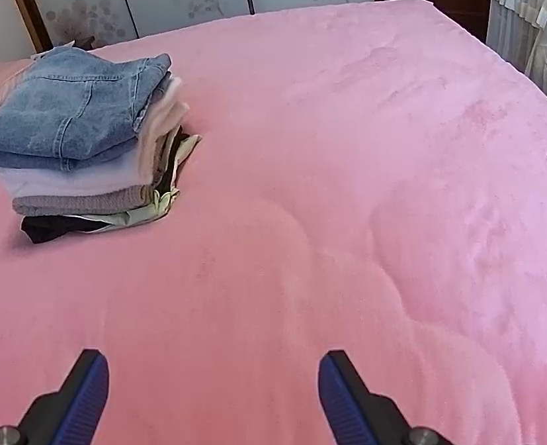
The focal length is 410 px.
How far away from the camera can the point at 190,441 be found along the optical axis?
322mm

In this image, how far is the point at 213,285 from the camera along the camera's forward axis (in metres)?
0.462

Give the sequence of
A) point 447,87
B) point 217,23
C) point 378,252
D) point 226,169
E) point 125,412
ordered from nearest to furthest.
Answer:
point 125,412 < point 378,252 < point 226,169 < point 447,87 < point 217,23

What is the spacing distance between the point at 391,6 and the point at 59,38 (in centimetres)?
194.9

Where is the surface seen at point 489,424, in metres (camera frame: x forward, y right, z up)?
(0.293, 0.200, -0.172)

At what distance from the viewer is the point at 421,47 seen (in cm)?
94.7

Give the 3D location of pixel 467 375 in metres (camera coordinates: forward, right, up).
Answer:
(0.333, 0.188, -0.138)

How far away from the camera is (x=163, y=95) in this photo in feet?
1.988

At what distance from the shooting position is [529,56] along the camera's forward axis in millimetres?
1327

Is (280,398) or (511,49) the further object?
(511,49)

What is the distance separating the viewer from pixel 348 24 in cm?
116.7

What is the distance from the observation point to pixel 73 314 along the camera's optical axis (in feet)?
1.490

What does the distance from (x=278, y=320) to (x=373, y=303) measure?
102 mm

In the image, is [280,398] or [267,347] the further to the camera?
[267,347]

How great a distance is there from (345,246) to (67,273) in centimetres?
37.6

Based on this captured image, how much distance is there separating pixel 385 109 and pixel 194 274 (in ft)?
1.548

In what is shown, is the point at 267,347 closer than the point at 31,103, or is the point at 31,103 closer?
the point at 267,347

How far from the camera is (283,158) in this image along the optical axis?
0.641 m

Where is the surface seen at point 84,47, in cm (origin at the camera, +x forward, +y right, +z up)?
(193.4, -101.0, 99.9)

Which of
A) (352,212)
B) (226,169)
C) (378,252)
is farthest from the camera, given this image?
(226,169)

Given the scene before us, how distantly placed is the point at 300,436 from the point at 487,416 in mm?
172

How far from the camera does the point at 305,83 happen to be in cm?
85.2

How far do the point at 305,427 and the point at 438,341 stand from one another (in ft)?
0.509
